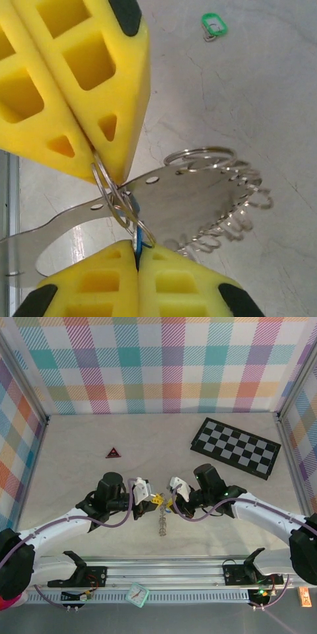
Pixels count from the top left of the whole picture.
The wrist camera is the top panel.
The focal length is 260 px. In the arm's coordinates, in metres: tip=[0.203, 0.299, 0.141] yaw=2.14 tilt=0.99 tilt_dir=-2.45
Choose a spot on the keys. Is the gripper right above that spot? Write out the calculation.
Keys: pixel (235, 214)
Spot straight below the gripper: (167, 284)
Offset right in the image ≈ 0.061 m
Offset up in the image ≈ 0.052 m
Image right, in the arm's axes = (cos(yaw), sin(yaw)) = (cos(2.14), sin(2.14)) = (-0.539, 0.842)
Image up, in the arm's axes = (-sin(yaw), cos(yaw)) = (-0.842, -0.539)
Move = offset right × image right + offset up × image up = 0.061 × (-0.539, 0.842) + 0.052 × (-0.842, -0.539) = (-0.077, 0.023) m
New position = tip + move = (0.203, 0.299) + (-0.077, 0.023) = (0.126, 0.322) m
Distance to move = √((-0.077)² + 0.023²) = 0.080 m
Lined up (within 0.02 m)? 0.080 ≥ 0.02, so no
